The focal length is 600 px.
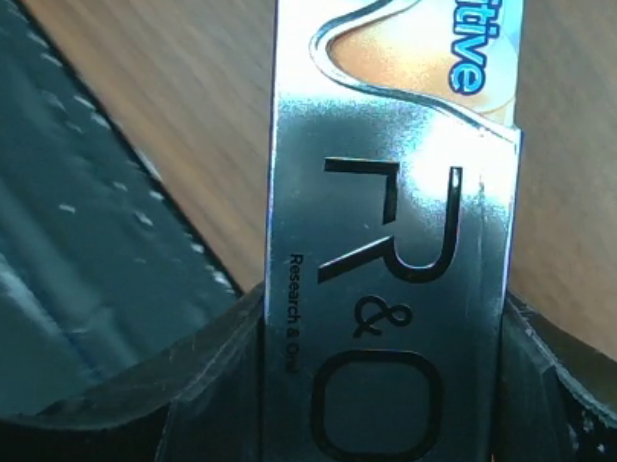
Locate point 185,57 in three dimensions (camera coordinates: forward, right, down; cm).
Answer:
(20.3, -4.0, -5.7)

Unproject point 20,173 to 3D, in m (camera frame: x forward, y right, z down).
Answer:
(0.221, -0.099, -0.020)

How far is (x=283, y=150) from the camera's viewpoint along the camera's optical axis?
0.371 feet

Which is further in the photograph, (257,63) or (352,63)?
(257,63)

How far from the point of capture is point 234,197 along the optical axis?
207 millimetres

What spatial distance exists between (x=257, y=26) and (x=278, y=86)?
0.093 m

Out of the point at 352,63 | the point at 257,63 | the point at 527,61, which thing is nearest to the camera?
the point at 352,63

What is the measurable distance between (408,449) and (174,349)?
0.162 ft

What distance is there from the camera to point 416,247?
0.369ft

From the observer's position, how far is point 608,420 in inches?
2.31

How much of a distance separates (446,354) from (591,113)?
0.343ft

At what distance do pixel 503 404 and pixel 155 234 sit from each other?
5.66 inches

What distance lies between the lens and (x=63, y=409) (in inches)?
3.04

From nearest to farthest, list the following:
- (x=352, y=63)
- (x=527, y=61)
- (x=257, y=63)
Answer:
1. (x=352, y=63)
2. (x=527, y=61)
3. (x=257, y=63)

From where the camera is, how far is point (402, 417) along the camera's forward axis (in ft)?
0.380

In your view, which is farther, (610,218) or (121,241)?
(121,241)

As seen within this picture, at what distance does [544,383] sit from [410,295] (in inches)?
1.47

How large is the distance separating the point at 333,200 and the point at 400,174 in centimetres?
1.3

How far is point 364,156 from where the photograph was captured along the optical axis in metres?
0.112

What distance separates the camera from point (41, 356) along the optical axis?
22.8cm

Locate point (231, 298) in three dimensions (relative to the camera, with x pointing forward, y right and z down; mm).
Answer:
(211, -26, 23)

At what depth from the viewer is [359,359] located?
116mm
